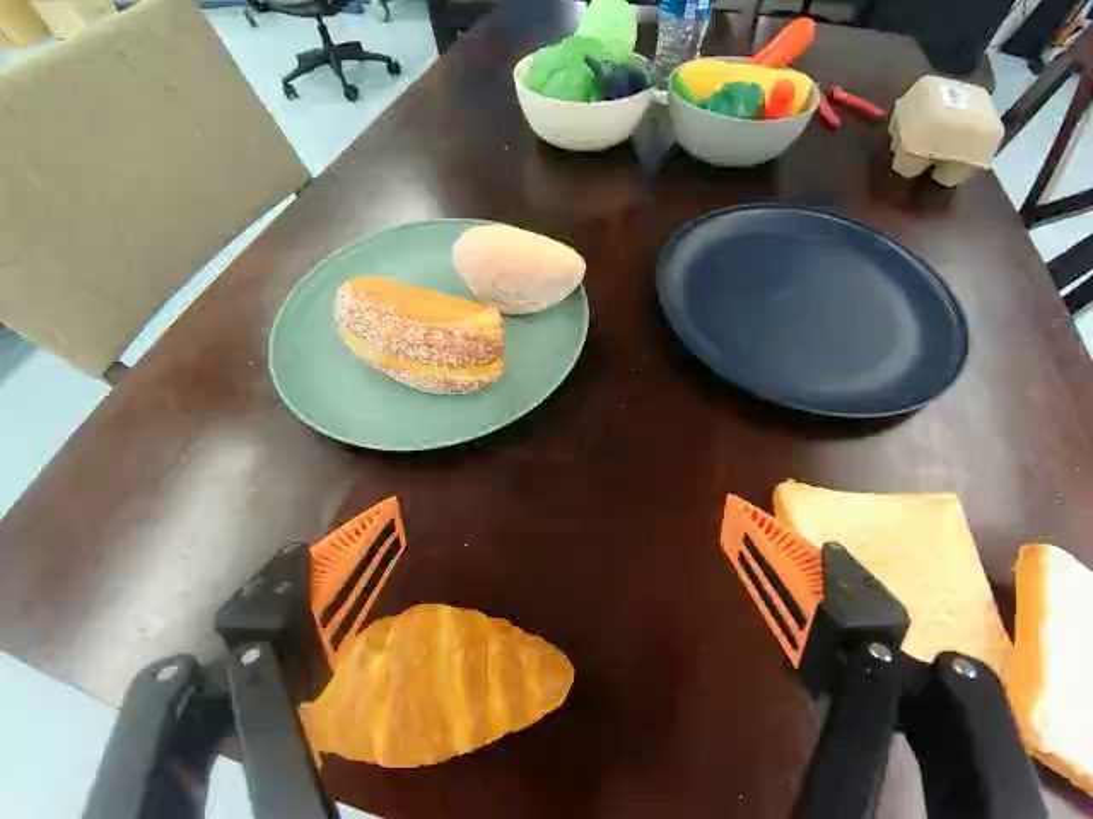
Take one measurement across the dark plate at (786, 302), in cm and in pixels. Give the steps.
True size ≈ 25.8 cm
Edge pixels: (658, 262), (966, 360)
Size in the image = √((966 − 658)² + (360 − 262)²) = 323 px
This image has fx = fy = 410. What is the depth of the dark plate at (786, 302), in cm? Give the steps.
Depth = focal length × true size ÷ size in the image = 410 × 25.8 ÷ 323 = 32.7 cm
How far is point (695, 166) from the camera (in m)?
0.482
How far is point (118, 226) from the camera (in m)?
0.492
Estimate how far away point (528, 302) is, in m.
0.338
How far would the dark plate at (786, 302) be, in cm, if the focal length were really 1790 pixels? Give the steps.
Depth = focal length × true size ÷ size in the image = 1790 × 25.8 ÷ 323 = 143.0 cm
